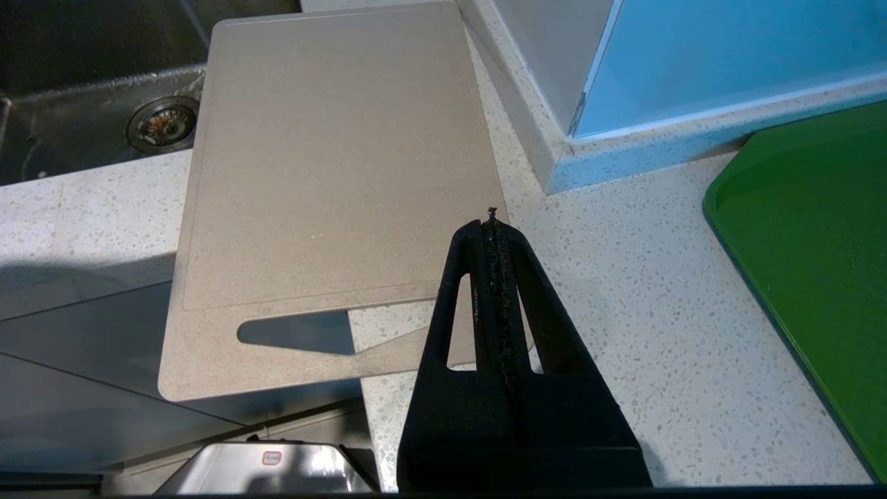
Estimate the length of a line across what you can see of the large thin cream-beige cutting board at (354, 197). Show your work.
True span ~ 25.0 cm
Endpoints: (184, 211), (500, 186)
Apparent span = sqrt((500 - 184)**2 + (211 - 186)**2) = 317 px
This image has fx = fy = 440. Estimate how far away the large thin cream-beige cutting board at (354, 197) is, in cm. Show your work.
Depth = focal length * true span / apparent span = 440 * 25.0 / 317 = 34.7 cm
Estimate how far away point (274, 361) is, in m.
0.290
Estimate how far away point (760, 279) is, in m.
0.309
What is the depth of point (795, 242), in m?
0.322
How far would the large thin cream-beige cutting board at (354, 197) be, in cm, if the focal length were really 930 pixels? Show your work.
Depth = focal length * true span / apparent span = 930 * 25.0 / 317 = 73.3 cm
